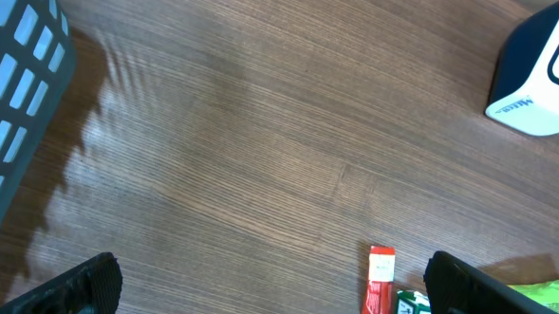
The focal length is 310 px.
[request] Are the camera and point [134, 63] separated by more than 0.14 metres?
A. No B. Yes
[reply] B
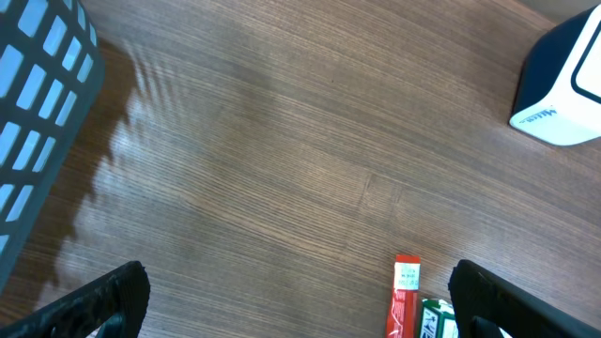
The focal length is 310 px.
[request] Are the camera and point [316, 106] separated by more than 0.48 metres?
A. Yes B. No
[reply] B
